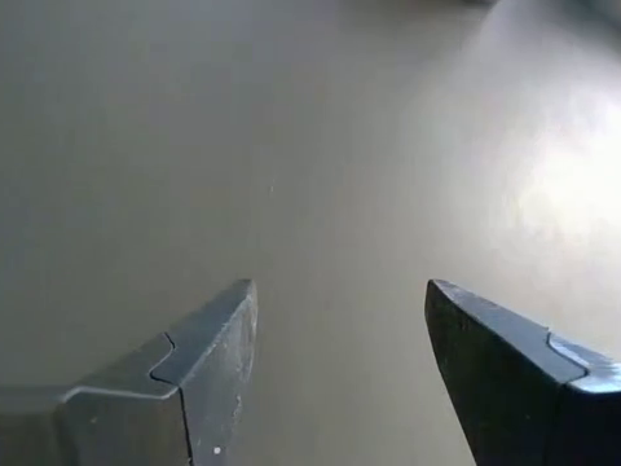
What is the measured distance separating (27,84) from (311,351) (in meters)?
0.153

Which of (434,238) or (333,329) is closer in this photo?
(333,329)

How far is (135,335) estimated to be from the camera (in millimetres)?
150

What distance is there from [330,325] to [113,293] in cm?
8.6

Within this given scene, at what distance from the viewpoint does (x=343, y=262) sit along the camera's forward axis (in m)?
0.192

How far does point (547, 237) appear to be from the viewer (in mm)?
246

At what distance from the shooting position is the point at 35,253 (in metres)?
0.146

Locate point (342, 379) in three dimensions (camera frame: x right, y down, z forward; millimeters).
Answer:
(13, 61, 174)

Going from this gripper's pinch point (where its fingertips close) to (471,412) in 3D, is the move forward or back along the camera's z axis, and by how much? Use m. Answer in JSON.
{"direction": "back", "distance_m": 0.025}

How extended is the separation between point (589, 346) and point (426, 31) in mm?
210

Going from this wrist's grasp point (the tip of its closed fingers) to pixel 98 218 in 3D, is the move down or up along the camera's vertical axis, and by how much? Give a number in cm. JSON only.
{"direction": "up", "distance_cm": 2.3}

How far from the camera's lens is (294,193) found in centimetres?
19.3

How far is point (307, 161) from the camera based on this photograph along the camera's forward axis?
0.659 ft

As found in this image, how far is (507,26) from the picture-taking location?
0.301 metres

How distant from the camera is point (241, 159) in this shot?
0.188m

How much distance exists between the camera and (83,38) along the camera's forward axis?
0.577 ft

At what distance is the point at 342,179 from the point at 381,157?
1.12 inches

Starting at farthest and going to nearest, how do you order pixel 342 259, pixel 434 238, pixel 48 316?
pixel 434 238 → pixel 342 259 → pixel 48 316

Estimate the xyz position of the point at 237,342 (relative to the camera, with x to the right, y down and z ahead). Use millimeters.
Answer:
(-15, 22, 84)

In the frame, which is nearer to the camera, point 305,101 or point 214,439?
point 214,439

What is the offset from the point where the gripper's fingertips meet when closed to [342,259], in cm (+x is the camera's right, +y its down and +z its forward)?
(0.3, -0.6, 8.3)

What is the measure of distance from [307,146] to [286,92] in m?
0.030

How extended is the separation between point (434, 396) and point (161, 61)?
7.63 inches

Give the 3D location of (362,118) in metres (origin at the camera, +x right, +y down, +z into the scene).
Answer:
(0.028, -0.061, 0.222)

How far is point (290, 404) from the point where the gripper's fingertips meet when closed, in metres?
0.075

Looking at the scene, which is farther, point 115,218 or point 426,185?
point 426,185

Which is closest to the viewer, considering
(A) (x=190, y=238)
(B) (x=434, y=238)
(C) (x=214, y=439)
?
(C) (x=214, y=439)
